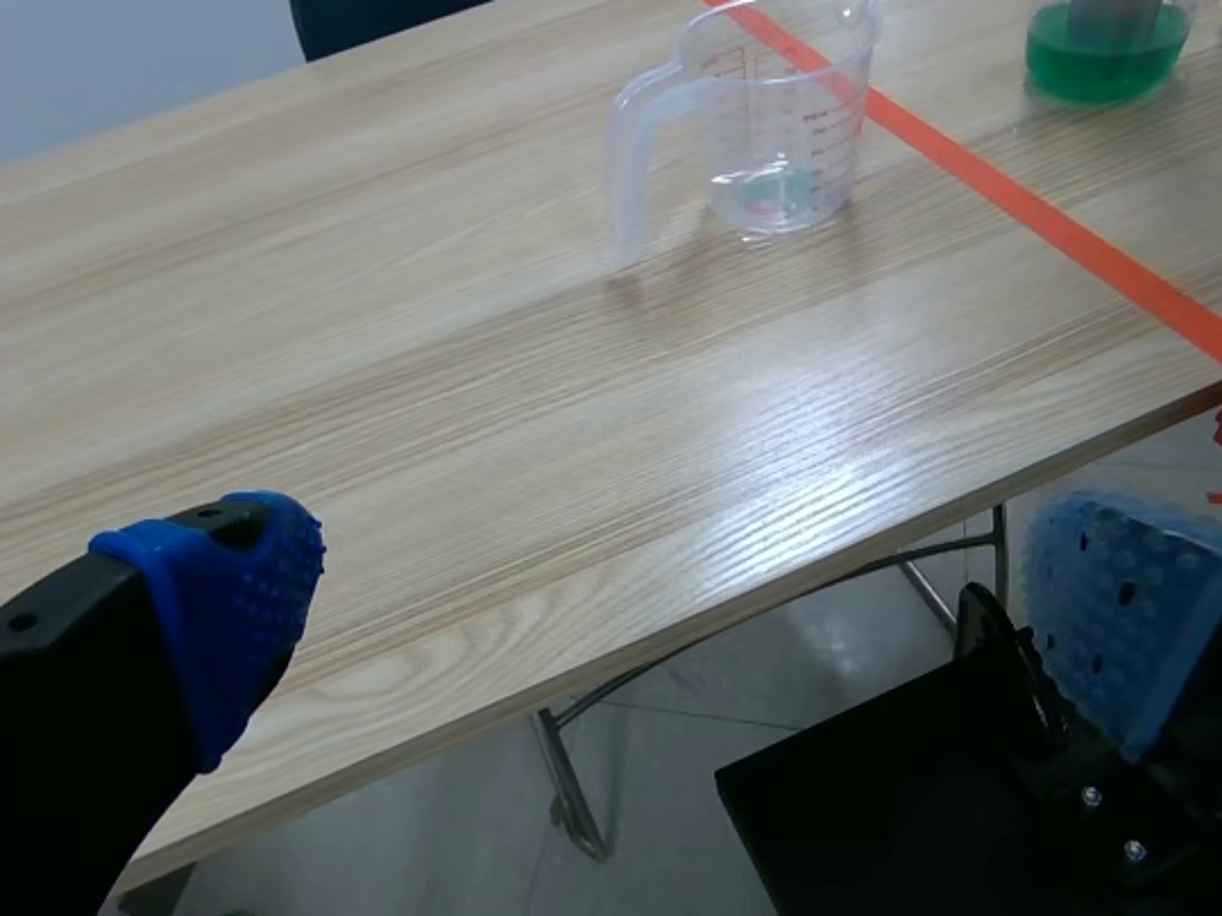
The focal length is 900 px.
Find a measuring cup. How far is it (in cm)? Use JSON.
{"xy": [805, 87], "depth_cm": 37.8}
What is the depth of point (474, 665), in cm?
31.2
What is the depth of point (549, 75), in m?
0.601
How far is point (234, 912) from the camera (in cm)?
102.0
